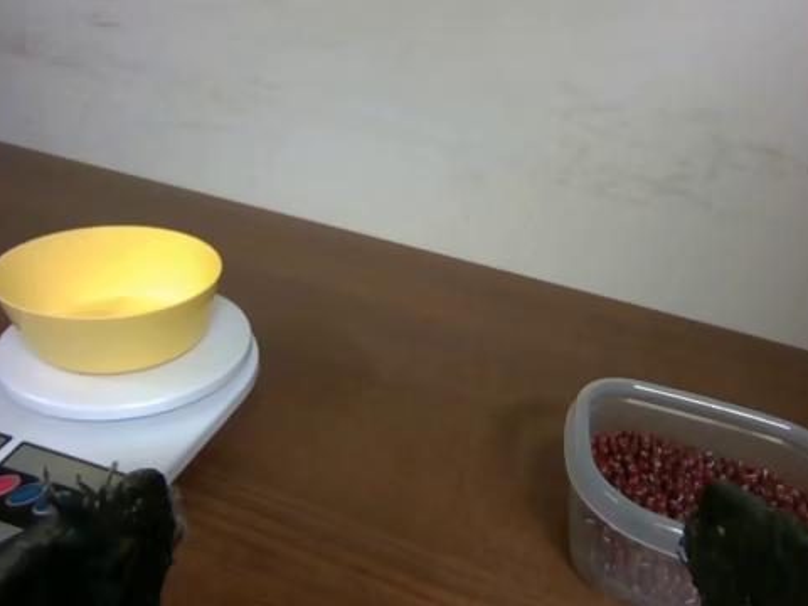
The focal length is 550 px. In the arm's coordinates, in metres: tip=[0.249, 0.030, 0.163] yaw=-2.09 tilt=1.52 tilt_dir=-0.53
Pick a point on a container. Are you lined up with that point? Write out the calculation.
Container: pixel (623, 539)
Where the gripper would land if lowered vertically: below the image
Offset right in the image ≈ 0.105 m
Offset up in the image ≈ 0.102 m
Image right, in the arm's axes = (cos(yaw), sin(yaw)) = (cos(-2.09), sin(-2.09)) = (-0.496, -0.868)
Image up, in the arm's axes = (-sin(yaw), cos(yaw)) = (0.868, -0.496)
Move = offset right * image right + offset up * image up = 0.105 * (-0.496, -0.868) + 0.102 * (0.868, -0.496) = (0.036, -0.142) m
Goal = tip + move = (0.249, 0.030) + (0.036, -0.142) = (0.285, -0.112) m
Length of the move = sqrt(0.036^2 + (-0.142)^2) = 0.146 m
Lined up (within 0.02 m)? 0.146 >= 0.02, so no
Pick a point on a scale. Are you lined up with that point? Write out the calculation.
Scale: pixel (10, 418)
Where the gripper would land if lowered vertically: below the image
Offset right in the image ≈ -0.205 m
Offset up in the image ≈ 0.158 m
Image right, in the arm's axes = (cos(yaw), sin(yaw)) = (cos(-2.09), sin(-2.09)) = (-0.496, -0.868)
Image up, in the arm's axes = (-sin(yaw), cos(yaw)) = (0.868, -0.496)
Move = offset right * image right + offset up * image up = -0.205 * (-0.496, -0.868) + 0.158 * (0.868, -0.496) = (0.239, 0.100) m
Goal = tip + move = (0.249, 0.030) + (0.239, 0.100) = (0.488, 0.130) m
Length of the move = sqrt(0.239^2 + 0.100^2) = 0.259 m
Lined up (within 0.02 m)? 0.259 >= 0.02, so no
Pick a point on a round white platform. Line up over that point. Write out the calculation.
Round white platform: pixel (63, 394)
Where the gripper would land if lowered vertically: below the image
Offset right in the image ≈ -0.182 m
Offset up in the image ≈ 0.168 m
Image right, in the arm's axes = (cos(yaw), sin(yaw)) = (cos(-2.09), sin(-2.09)) = (-0.496, -0.868)
Image up, in the arm's axes = (-sin(yaw), cos(yaw)) = (0.868, -0.496)
Move = offset right * image right + offset up * image up = -0.182 * (-0.496, -0.868) + 0.168 * (0.868, -0.496) = (0.236, 0.075) m
Goal = tip + move = (0.249, 0.030) + (0.236, 0.075) = (0.485, 0.105) m
Length of the move = sqrt(0.236^2 + 0.075^2) = 0.248 m
Lined up before moving (within 0.02 m)? 0.248 >= 0.02, so no
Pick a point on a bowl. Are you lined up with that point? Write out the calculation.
Bowl: pixel (100, 288)
Where the gripper would land if lowered vertically: below the image
Offset right in the image ≈ -0.211 m
Offset up in the image ≈ 0.260 m
Image right, in the arm's axes = (cos(yaw), sin(yaw)) = (cos(-2.09), sin(-2.09)) = (-0.496, -0.868)
Image up, in the arm's axes = (-sin(yaw), cos(yaw)) = (0.868, -0.496)
Move = offset right * image right + offset up * image up = -0.211 * (-0.496, -0.868) + 0.260 * (0.868, -0.496) = (0.330, 0.054) m
Goal = tip + move = (0.249, 0.030) + (0.330, 0.054) = (0.579, 0.084) m
Length of the move = sqrt(0.330^2 + 0.054^2) = 0.334 m
Lined up (within 0.02 m)? 0.334 >= 0.02, so no
